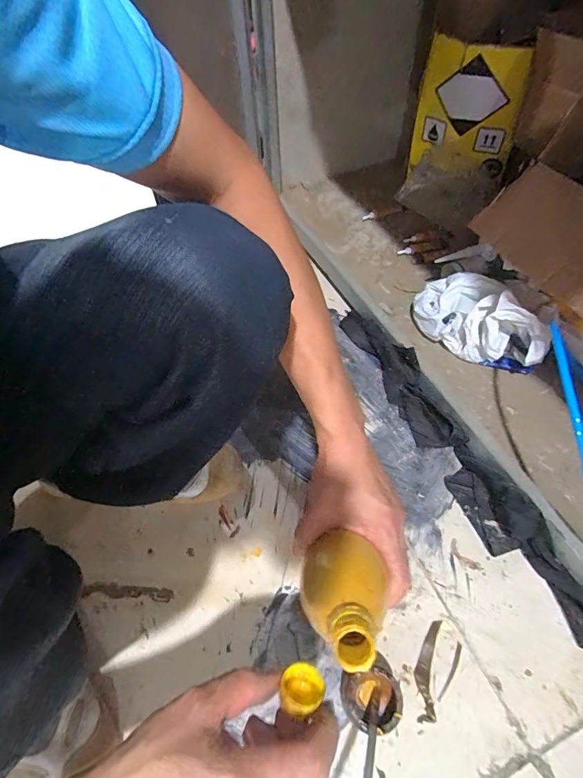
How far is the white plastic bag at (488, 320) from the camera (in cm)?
63.2
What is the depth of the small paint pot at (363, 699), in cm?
41.5
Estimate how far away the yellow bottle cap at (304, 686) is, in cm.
28.0
